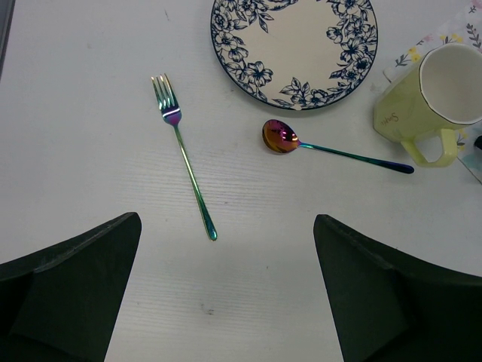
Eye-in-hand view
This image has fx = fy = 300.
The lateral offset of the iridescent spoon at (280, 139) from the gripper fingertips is 5.6 centimetres to the right.
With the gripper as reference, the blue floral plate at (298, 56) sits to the right.
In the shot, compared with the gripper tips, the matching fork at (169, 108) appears higher.
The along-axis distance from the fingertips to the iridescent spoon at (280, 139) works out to 18.5 centimetres.
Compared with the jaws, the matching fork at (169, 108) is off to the left.
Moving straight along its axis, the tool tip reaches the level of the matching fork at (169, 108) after 22.5 centimetres.
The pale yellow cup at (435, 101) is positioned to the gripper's right.
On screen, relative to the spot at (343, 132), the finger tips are lower.
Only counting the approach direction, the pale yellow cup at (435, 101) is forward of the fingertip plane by 18.1 centimetres.
